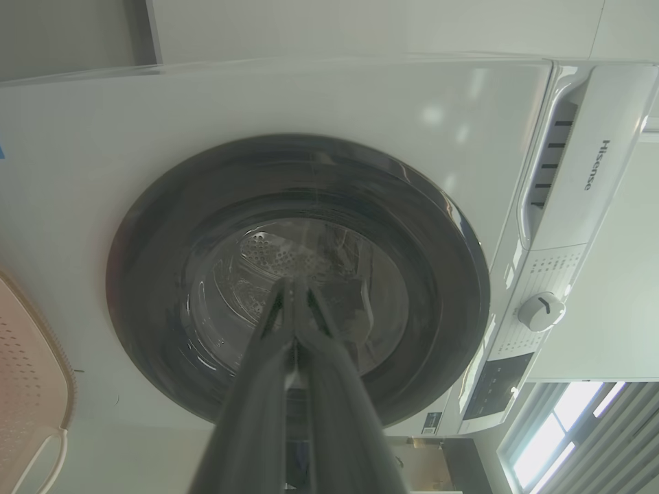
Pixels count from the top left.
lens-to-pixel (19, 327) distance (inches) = 14.7
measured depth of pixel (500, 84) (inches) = 13.6
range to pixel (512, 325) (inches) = 20.1
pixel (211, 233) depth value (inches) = 15.1
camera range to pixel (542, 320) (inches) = 19.1
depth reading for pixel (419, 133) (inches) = 14.2
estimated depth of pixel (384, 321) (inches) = 18.6
